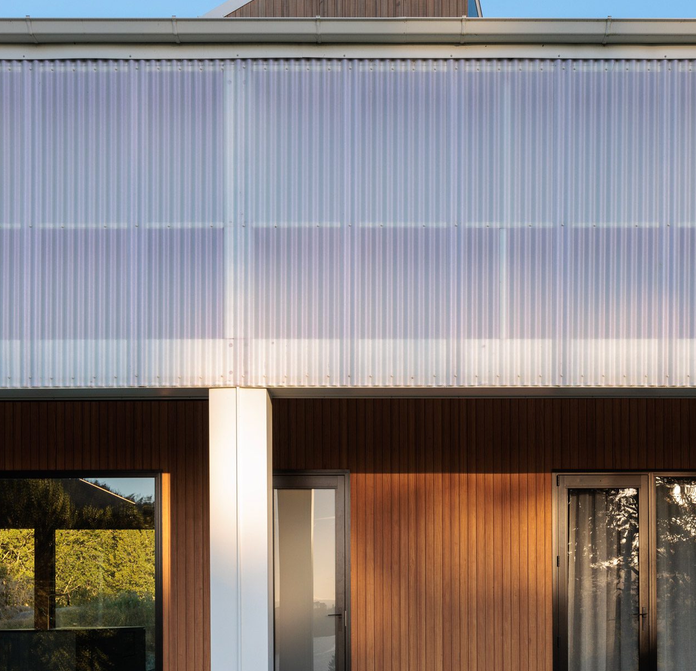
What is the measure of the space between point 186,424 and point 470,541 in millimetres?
2528

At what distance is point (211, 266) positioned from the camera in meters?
6.76

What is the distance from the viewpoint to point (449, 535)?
28.1 ft

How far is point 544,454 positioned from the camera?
28.2 ft

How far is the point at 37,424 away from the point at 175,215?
2.95m

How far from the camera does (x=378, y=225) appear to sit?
680cm

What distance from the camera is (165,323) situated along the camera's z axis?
22.1 ft

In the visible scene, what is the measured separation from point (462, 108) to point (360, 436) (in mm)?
2987

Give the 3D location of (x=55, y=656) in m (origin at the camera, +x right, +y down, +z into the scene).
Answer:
(-2.38, 2.62, 8.62)

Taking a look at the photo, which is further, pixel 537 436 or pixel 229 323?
pixel 537 436

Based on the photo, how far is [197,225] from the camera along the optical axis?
22.3 feet

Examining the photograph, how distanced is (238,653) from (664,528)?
3.84m

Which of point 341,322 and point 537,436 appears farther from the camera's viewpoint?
point 537,436

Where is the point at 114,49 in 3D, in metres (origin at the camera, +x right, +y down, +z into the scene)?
(-1.48, -1.82, 6.97)

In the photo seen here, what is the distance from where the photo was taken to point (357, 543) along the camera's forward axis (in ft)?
28.1

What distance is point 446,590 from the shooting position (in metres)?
8.50

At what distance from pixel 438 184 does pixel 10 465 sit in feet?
14.7

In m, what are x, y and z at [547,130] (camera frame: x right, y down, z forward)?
(1.28, -1.31, 6.86)

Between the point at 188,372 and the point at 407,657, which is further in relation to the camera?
the point at 407,657

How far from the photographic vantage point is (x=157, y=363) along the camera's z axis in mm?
6695

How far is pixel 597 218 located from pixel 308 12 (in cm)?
392
